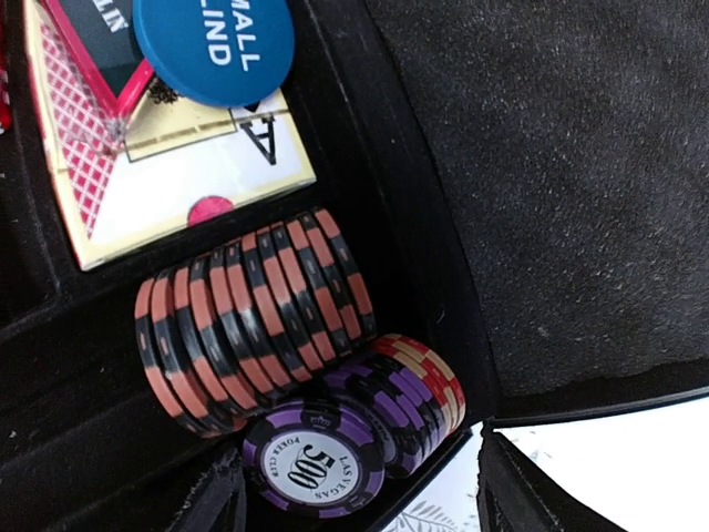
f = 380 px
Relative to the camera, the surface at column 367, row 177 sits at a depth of 0.100 m.
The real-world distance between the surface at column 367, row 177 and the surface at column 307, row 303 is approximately 0.040 m.
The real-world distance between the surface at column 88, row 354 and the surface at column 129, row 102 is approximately 0.062 m.
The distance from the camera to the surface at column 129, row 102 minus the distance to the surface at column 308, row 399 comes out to -0.024 m.
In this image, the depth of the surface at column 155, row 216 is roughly 0.076 m.
